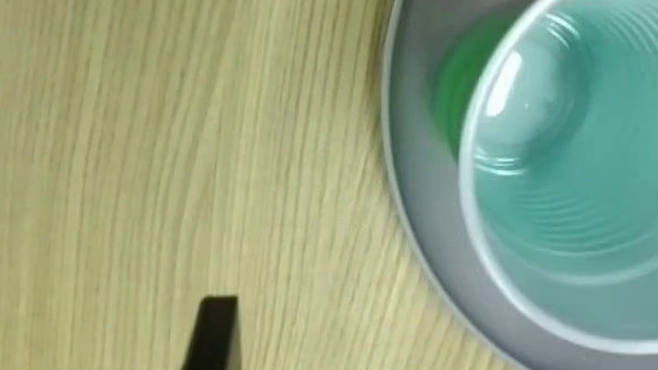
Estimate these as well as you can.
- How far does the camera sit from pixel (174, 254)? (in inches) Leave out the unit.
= 12.3
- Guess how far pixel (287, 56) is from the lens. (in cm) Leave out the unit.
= 29.4
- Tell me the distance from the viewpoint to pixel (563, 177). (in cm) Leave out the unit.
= 30.8
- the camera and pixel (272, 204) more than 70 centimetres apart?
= no
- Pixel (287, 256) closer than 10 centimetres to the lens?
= no
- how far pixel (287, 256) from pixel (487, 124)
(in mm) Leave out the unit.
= 90
